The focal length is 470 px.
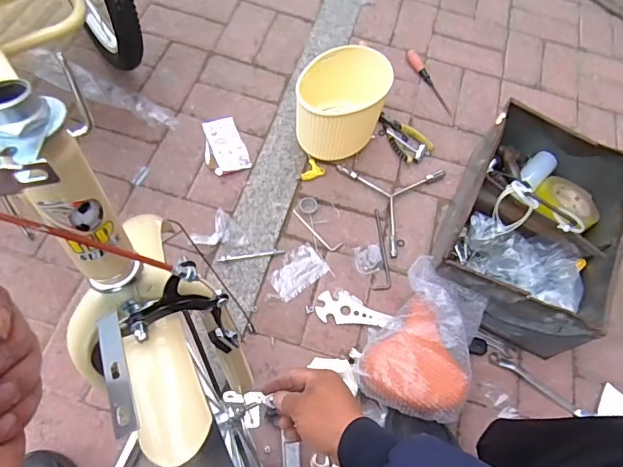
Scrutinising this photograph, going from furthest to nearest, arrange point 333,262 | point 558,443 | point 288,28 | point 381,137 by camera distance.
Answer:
point 288,28, point 381,137, point 333,262, point 558,443

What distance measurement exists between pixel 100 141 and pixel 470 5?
996 mm

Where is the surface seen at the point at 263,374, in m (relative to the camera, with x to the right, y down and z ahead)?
(-0.082, 0.241, 0.802)

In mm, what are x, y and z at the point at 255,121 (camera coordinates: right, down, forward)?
(-123, -245, 1023)

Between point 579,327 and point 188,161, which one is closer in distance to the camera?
point 579,327

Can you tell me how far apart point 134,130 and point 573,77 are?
1073mm

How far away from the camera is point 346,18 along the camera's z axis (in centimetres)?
118.6

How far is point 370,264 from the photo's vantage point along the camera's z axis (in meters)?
0.913

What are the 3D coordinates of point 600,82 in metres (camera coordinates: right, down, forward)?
(0.738, -0.385, 1.187)

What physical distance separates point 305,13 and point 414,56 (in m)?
0.289

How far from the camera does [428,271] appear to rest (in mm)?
791

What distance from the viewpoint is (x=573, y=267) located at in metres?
0.851

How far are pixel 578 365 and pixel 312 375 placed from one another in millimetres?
599

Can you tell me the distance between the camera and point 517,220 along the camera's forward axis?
2.831ft

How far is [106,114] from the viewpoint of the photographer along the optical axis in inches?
38.60

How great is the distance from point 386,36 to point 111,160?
718 millimetres

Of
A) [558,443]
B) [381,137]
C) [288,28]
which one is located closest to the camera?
[558,443]

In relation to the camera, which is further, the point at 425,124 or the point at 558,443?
the point at 425,124

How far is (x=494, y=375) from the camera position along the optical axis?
2.730 feet

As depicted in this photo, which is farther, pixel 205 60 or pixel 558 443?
pixel 205 60

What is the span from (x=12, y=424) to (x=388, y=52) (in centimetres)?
111.2

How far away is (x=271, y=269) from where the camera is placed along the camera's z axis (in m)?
0.883

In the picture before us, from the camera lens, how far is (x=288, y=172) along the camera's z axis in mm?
980
